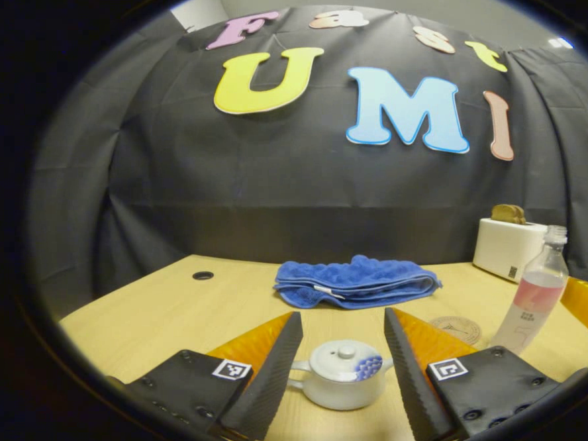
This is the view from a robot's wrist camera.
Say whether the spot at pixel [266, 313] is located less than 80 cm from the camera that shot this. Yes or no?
yes
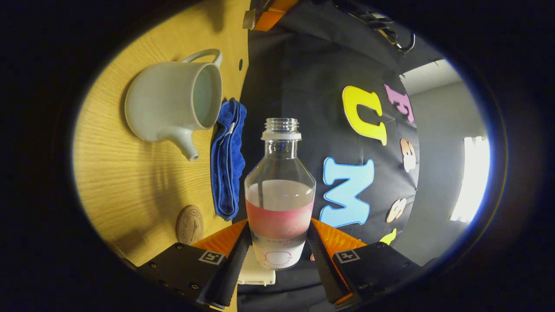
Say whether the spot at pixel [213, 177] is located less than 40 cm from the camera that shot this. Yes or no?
yes
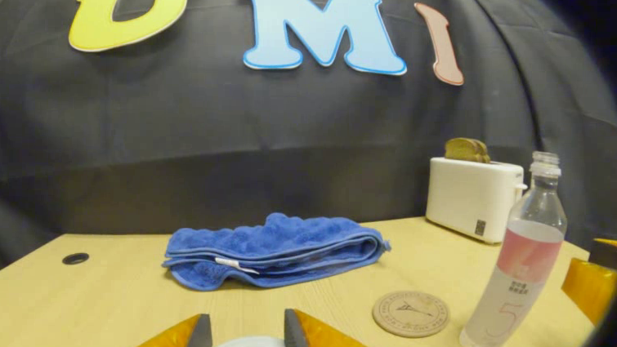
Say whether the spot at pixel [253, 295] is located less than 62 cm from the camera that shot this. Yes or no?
yes
